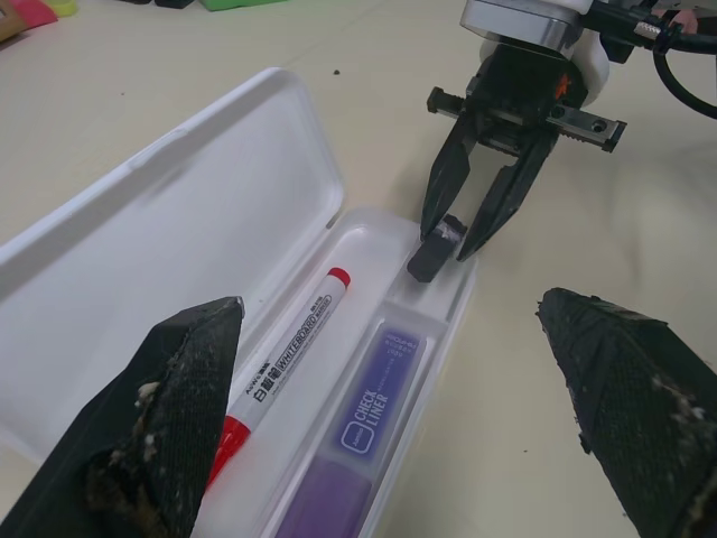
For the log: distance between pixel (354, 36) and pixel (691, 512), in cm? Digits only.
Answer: 52.3
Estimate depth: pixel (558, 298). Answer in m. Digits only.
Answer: 0.096
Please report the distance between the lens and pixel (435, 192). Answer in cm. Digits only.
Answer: 23.0
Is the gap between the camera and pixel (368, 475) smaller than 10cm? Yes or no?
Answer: No.
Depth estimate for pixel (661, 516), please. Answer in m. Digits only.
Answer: 0.065
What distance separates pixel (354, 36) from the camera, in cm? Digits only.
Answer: 48.9
